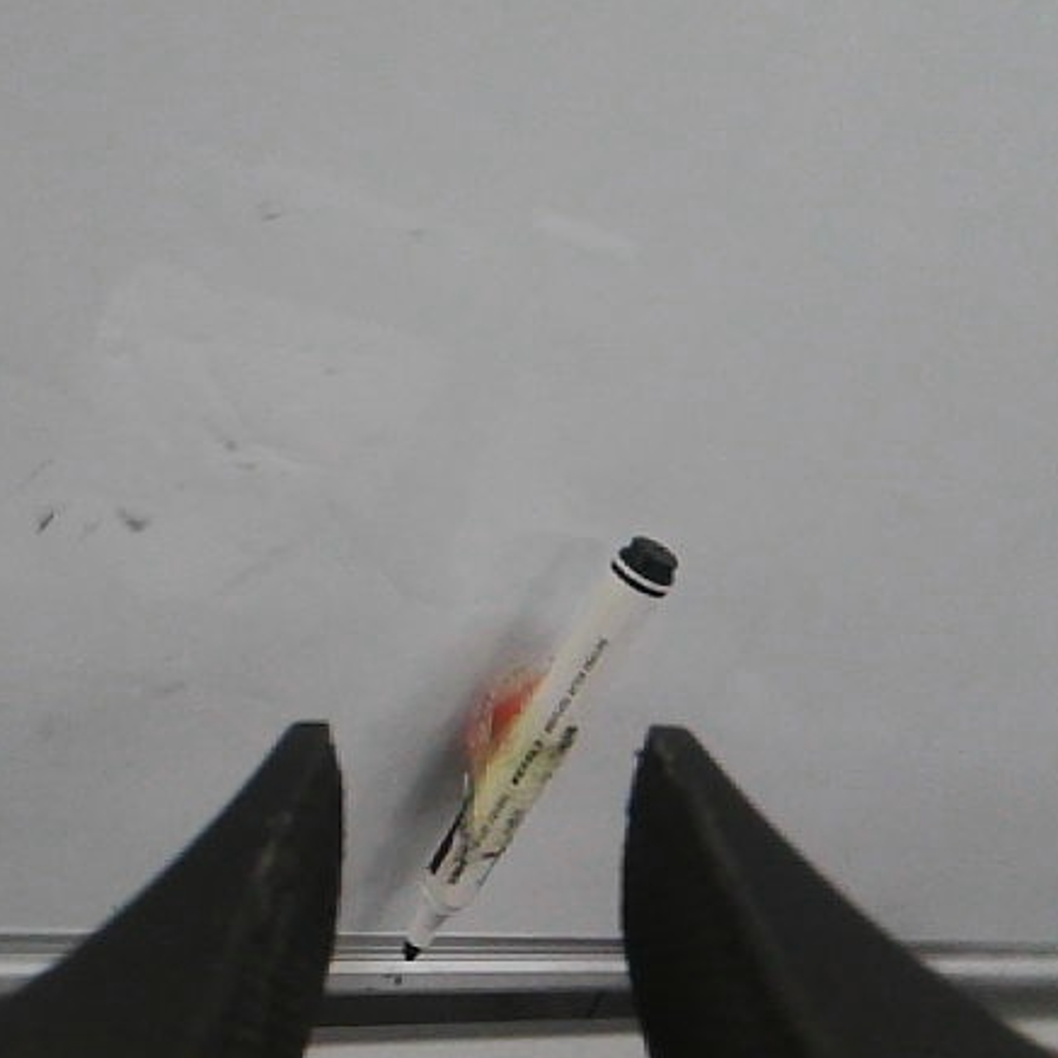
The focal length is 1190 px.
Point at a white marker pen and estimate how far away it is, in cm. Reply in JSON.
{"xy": [529, 749], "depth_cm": 29.7}
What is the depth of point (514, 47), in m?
0.23
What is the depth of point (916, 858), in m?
0.42
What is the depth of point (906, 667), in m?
0.37
